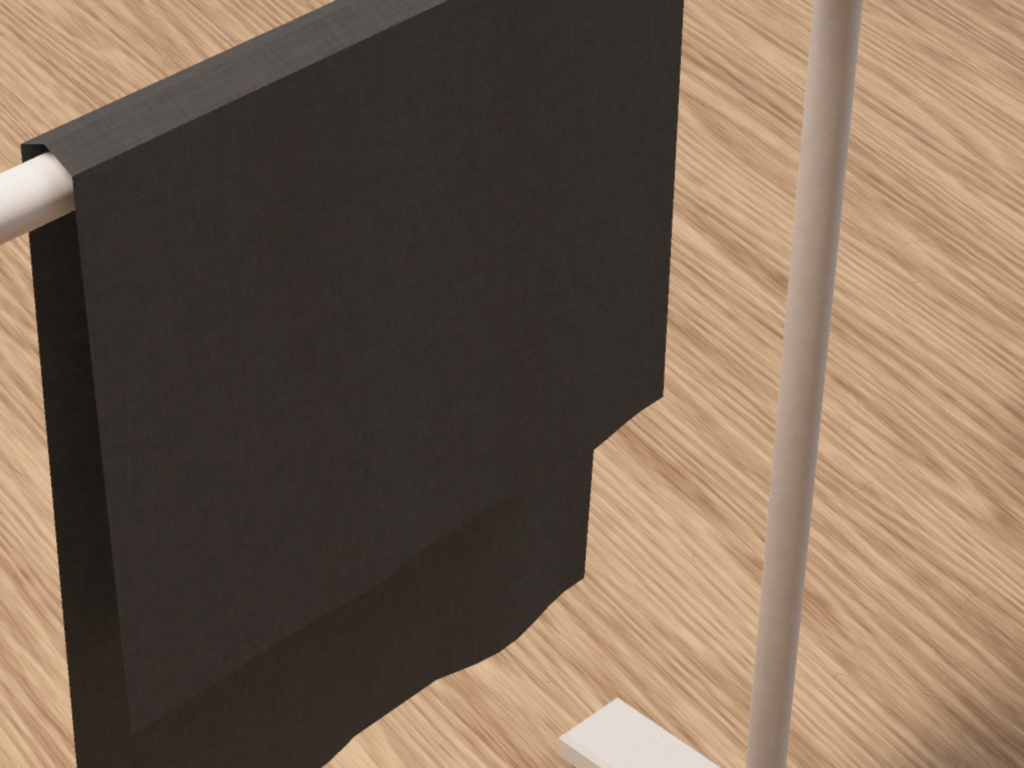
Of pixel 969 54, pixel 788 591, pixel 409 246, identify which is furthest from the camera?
pixel 969 54

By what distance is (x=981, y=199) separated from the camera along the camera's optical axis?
1335 mm

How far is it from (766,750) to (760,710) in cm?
1.7

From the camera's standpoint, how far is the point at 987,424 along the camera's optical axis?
3.940 ft

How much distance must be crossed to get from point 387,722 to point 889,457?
250 mm

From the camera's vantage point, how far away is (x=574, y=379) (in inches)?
30.44

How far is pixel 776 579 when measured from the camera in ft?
3.03

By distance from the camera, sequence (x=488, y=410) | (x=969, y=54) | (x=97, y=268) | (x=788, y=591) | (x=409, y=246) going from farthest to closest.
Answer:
(x=969, y=54) → (x=788, y=591) → (x=488, y=410) → (x=409, y=246) → (x=97, y=268)

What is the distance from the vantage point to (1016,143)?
1374mm

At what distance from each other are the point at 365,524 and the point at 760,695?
25.7 cm

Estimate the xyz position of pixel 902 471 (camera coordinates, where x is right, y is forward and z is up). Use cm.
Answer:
(15.5, 117.5, -3.5)

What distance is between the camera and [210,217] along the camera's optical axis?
25.56 inches

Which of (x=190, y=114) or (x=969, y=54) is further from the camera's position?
(x=969, y=54)

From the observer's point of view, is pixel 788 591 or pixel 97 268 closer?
pixel 97 268

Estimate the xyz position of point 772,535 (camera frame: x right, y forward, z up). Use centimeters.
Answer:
(8.0, 91.5, -4.7)

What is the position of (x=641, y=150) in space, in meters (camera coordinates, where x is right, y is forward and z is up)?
(0.033, 0.755, 0.059)

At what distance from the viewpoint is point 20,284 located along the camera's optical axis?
1.27 meters

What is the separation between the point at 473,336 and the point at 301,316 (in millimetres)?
66

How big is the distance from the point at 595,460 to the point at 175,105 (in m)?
0.56

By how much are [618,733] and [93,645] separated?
0.35 metres

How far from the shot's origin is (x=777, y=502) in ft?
2.98

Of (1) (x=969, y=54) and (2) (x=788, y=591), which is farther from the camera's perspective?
(1) (x=969, y=54)

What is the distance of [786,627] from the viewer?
0.94 metres
